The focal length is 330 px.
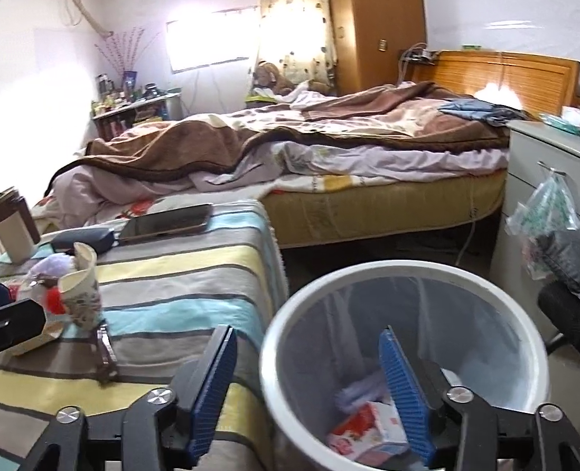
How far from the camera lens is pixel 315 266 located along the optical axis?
46.91 inches

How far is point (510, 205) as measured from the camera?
828mm

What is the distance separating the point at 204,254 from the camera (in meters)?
0.399

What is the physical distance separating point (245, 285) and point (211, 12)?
295.7 centimetres

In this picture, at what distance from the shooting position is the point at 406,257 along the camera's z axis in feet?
3.786

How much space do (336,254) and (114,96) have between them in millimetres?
2499

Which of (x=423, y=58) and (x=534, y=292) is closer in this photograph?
(x=534, y=292)

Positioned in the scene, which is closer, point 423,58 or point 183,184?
point 183,184

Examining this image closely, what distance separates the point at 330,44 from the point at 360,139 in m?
2.041

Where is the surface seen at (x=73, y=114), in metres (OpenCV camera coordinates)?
(-1.696, -0.960, 2.003)

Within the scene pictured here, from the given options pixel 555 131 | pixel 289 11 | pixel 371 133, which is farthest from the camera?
pixel 289 11

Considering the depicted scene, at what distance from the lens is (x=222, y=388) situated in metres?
0.090

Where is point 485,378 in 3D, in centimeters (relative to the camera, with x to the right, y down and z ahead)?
(19.3, 14.0, 25.7)

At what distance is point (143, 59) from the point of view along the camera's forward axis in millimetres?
2482

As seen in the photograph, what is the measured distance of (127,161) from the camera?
90.4 centimetres

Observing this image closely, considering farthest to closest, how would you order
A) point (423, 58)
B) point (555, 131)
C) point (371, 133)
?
1. point (423, 58)
2. point (371, 133)
3. point (555, 131)

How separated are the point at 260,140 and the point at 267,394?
0.825 m

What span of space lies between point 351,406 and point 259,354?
11.4cm

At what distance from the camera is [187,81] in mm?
2655

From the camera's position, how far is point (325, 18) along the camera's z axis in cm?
238.0

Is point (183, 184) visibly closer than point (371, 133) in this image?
Yes

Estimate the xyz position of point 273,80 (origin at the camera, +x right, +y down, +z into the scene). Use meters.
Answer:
(-0.149, -1.334, 2.579)

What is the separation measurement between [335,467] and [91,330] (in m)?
0.281
